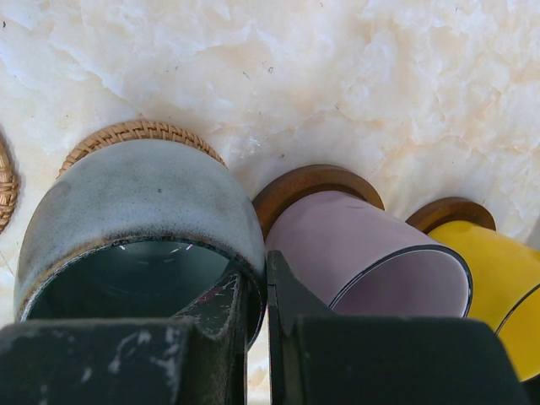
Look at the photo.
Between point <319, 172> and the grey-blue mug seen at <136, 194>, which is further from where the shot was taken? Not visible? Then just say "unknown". Point <319, 172>
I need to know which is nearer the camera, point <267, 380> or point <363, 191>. Point <363, 191>
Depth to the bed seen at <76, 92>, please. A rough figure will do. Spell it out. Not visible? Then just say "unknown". unknown
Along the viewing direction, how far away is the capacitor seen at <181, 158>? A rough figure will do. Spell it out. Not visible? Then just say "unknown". unknown
